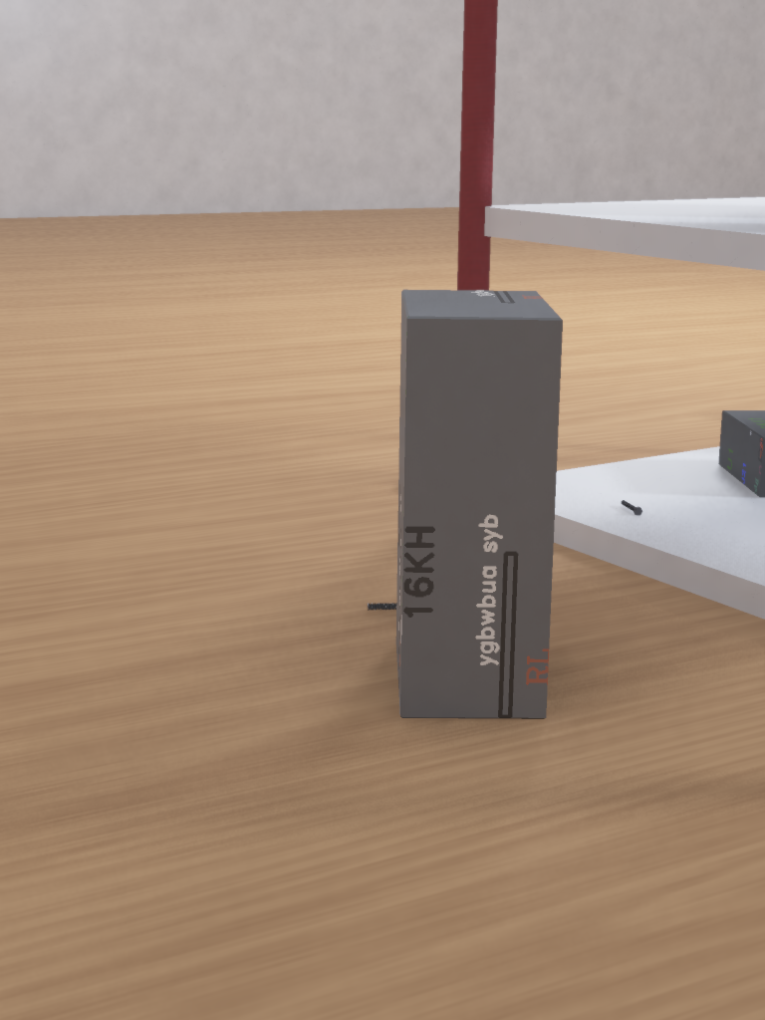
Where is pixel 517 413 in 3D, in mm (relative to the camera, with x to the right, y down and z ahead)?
(54, -38, 615)

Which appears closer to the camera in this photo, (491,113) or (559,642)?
(559,642)

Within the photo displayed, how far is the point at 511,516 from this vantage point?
625mm

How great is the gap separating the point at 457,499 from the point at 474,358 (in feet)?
0.189

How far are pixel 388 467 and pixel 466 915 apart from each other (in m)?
0.625

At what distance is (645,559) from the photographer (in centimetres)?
84.7

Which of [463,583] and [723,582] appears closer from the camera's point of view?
[463,583]

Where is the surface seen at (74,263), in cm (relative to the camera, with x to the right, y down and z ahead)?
(-48.5, -38.8, 243.9)

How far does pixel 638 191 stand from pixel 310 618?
3.615 metres

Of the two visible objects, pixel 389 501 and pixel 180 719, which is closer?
pixel 180 719

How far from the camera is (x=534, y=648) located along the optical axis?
25.18 inches

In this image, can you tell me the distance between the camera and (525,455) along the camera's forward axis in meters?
0.619

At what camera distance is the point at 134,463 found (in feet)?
3.597

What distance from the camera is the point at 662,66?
413.8 cm

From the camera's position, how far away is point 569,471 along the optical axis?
1014 mm

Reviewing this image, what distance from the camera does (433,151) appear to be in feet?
12.622

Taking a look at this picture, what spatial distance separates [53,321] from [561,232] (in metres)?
1.047
